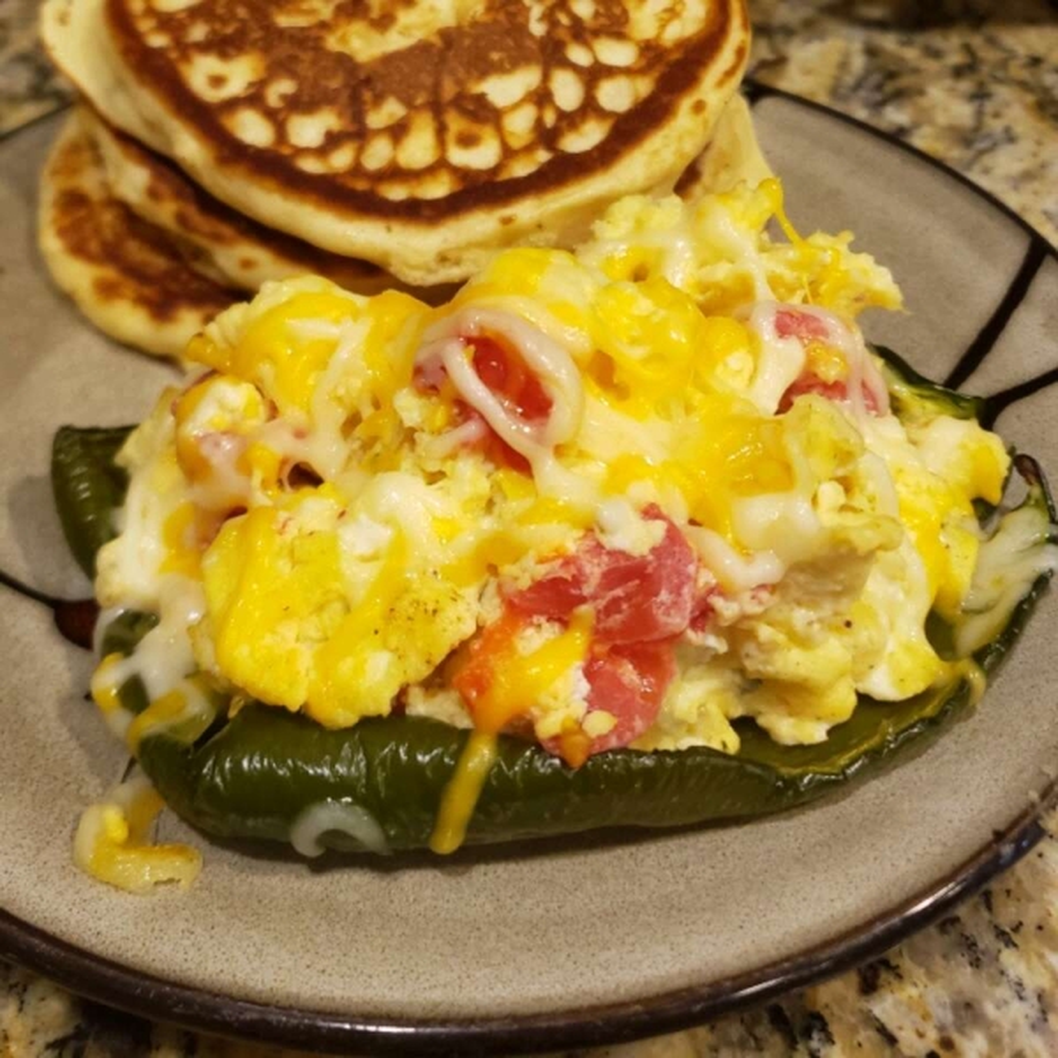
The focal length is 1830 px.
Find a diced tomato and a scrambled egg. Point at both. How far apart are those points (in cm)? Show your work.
Diced tomato: at (621, 588), depth ≈ 24.6 cm
Scrambled egg: at (556, 491), depth ≈ 24.9 cm
Gap in the image plane ≈ 1.6 cm
Depth gap = 24.9 - 24.6 = 0.3 cm
Total distance = sqrt(gap in the image plane^2 + depth gap^2) = sqrt(1.6^2 + 0.3^2) = 1.6 cm
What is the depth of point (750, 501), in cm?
25.0
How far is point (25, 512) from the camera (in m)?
0.297
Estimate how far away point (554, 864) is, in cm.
25.5
